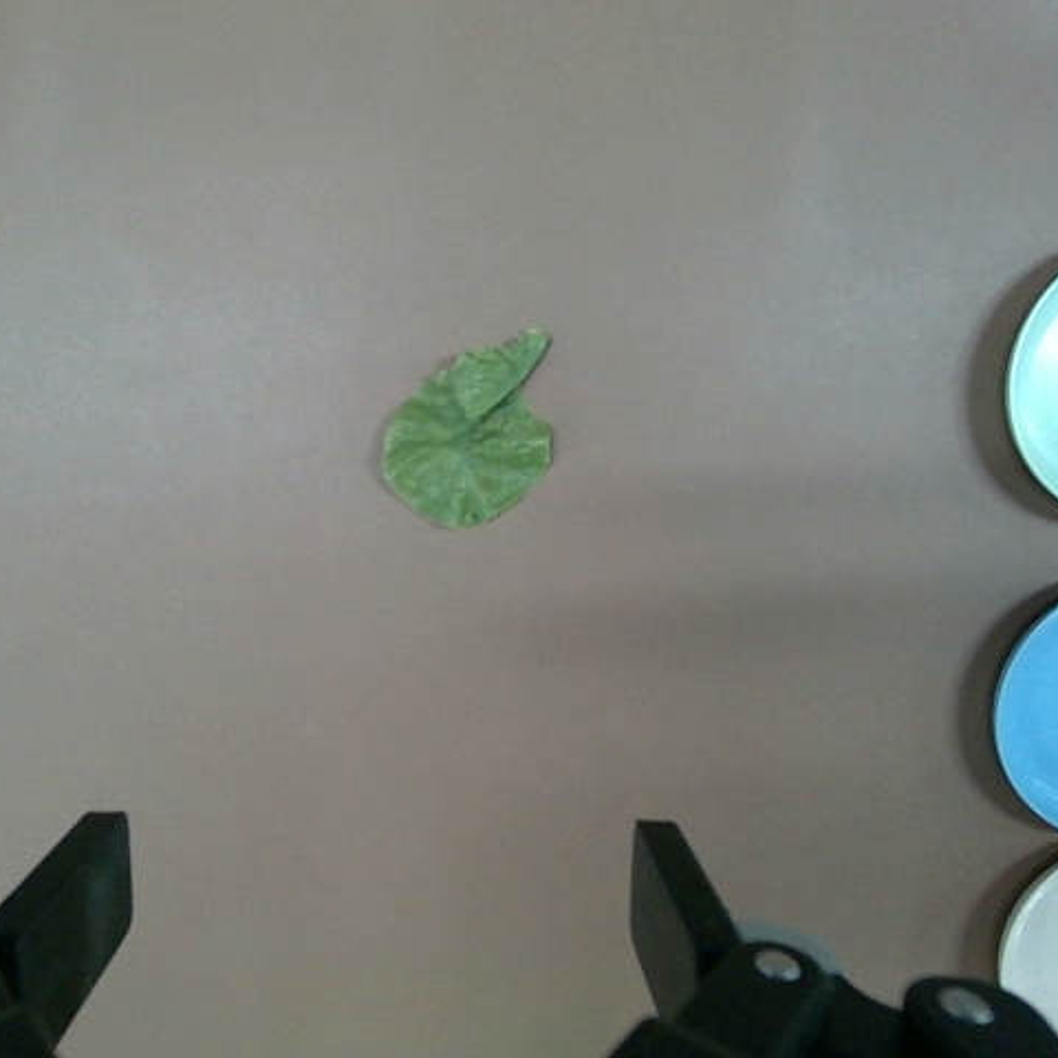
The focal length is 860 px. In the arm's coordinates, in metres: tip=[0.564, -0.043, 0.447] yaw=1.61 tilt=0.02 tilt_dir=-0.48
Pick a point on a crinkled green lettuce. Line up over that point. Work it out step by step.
Crinkled green lettuce: at (470, 437)
Where the gripper would land: (428, 561)
Error right in the image ≈ 0.031 m
Error up in the image ≈ 0.087 m
Image right, in the arm's axes = (cos(yaw), sin(yaw)) = (cos(1.61), sin(1.61)) = (-0.039, 0.999)
Image up, in the arm's axes = (-sin(yaw), cos(yaw)) = (-0.999, -0.039)
Move = error right × image right + error up × image up = 0.031 × (-0.039, 0.999) + 0.087 × (-0.999, -0.039) = (-0.088, 0.028) m
Target = tip + move = (0.564, -0.043) + (-0.088, 0.028) = (0.476, -0.015) m
Length of the move = √((-0.088)² + 0.028²) = 0.092 m
Lined up already (within 0.02 m)? 0.092 ≥ 0.02, so no
